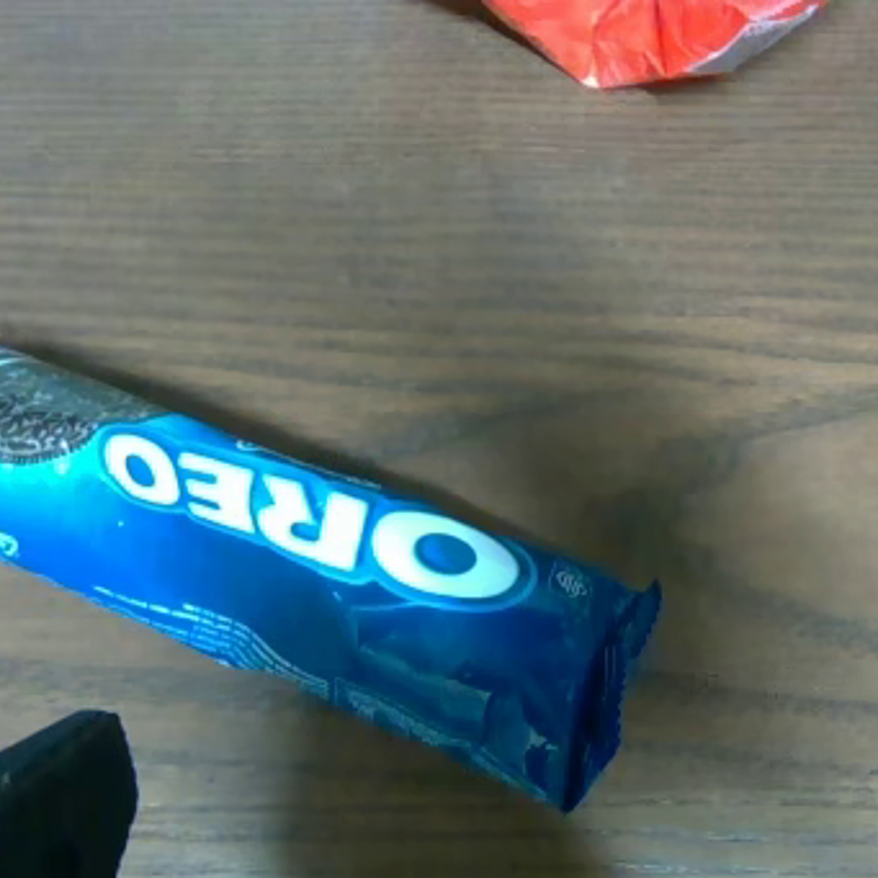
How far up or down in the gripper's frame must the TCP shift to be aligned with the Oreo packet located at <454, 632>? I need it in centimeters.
2.6 centimeters down
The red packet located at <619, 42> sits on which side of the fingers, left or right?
Right
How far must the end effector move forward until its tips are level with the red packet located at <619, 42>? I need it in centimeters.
19.7 centimeters
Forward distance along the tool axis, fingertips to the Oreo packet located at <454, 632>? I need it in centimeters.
5.7 centimeters
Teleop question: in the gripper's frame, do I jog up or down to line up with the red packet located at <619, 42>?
Up
